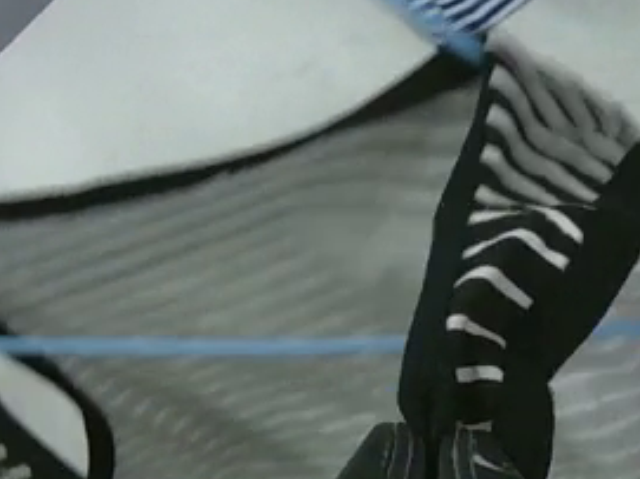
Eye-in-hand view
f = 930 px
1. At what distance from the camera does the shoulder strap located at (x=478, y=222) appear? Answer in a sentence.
Its depth is about 16.0 centimeters.
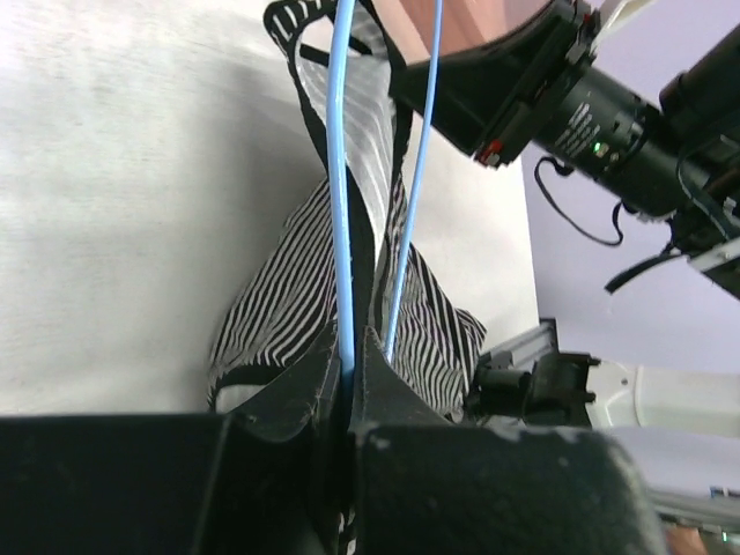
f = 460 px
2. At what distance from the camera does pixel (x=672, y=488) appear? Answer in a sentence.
Its depth is about 74.5 centimeters.
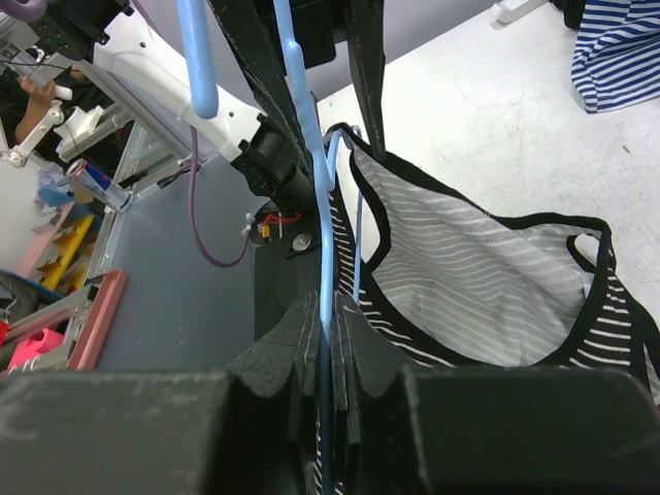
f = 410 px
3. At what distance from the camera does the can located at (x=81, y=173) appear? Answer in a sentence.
Its depth is about 86.1 centimeters.
